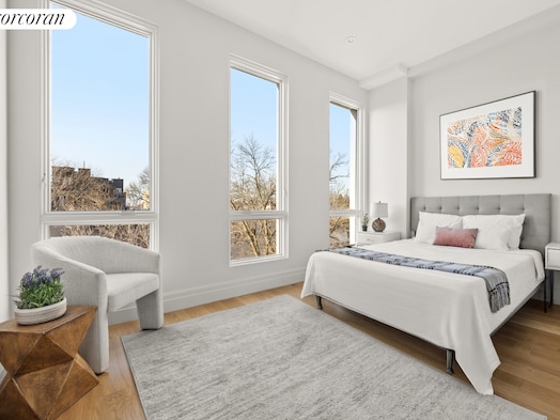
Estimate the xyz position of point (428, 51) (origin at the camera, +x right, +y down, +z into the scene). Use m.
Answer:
(2.00, -2.12, 3.81)

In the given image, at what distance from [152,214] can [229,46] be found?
6.90 feet

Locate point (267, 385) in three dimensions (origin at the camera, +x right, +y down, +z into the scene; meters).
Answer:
(-0.07, 1.05, 1.73)

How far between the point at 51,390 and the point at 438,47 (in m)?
4.93

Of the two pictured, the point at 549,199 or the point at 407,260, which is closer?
the point at 407,260

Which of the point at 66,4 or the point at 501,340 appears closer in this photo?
the point at 501,340

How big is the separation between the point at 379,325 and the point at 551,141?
9.19ft

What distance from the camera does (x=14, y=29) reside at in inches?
95.4

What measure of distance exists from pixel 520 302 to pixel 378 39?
10.8ft

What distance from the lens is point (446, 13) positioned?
10.0ft

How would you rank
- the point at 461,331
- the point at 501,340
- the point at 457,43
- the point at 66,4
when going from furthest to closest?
the point at 457,43, the point at 66,4, the point at 501,340, the point at 461,331

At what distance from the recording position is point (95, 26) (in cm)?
286

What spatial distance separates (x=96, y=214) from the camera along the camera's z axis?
2.75m

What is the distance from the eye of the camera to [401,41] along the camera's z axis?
11.9ft

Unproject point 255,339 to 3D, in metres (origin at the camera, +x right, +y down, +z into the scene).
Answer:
(-0.18, 1.04, 2.33)

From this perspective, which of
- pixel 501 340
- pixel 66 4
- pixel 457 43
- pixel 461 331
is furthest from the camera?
pixel 457 43

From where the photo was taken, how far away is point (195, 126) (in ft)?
10.6

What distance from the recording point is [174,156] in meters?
3.11

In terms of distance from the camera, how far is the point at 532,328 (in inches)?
92.7

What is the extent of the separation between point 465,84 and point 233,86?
9.98ft

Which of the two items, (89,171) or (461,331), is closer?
(461,331)

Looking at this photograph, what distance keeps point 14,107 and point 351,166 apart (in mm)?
4086

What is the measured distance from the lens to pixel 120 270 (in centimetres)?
254
